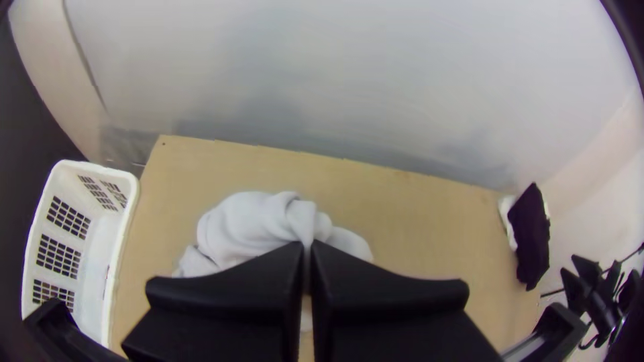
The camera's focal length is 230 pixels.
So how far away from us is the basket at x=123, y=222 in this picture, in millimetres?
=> 357 mm
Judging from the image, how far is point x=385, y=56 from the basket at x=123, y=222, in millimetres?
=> 634 mm
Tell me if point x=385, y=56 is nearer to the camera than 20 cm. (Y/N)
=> N
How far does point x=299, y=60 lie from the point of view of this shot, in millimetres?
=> 437 mm
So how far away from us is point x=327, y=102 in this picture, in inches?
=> 20.9 in
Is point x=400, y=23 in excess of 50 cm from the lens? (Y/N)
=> N
